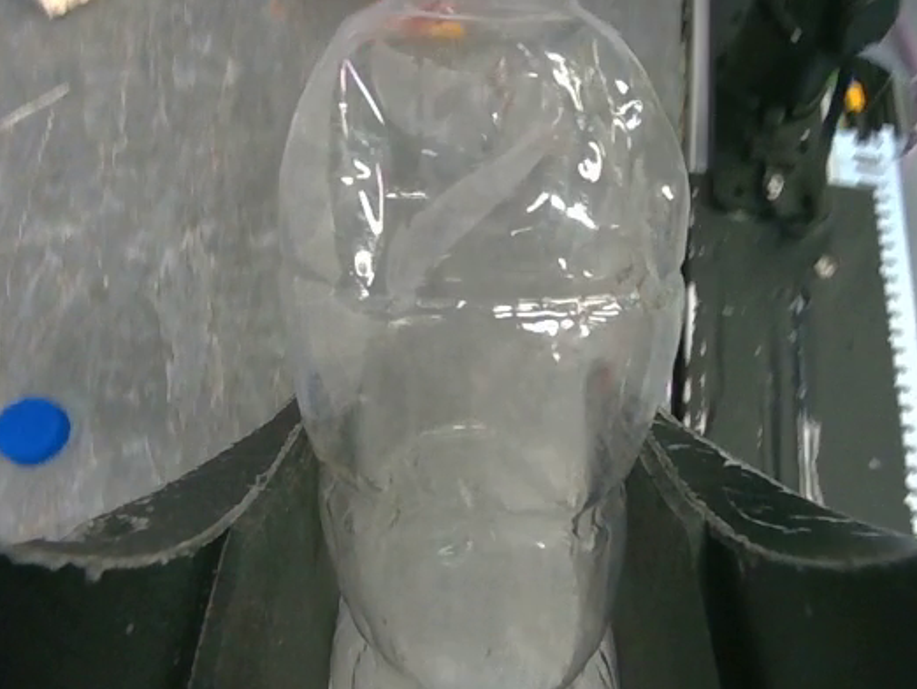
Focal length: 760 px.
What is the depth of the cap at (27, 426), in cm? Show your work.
Actual size ≈ 3.3 cm
Opposite edges: (7, 406), (55, 454)
Size in pixels = √((55 − 7)² + (454 − 406)²) = 68 px
Depth = focal length × actual size / size in pixels = 760 × 3.3 / 68 = 36.9 cm
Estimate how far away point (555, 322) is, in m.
0.08
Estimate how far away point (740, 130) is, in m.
0.45
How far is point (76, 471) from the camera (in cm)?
35.1
